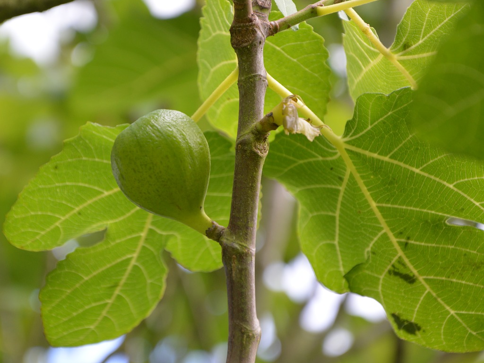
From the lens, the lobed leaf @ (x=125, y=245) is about 42.1cm away.
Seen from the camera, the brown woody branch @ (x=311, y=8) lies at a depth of 34.6cm.
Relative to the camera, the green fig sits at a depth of 32.4cm.
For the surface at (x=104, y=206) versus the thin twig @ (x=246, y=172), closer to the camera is the thin twig @ (x=246, y=172).
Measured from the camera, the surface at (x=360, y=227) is 39.8cm away.
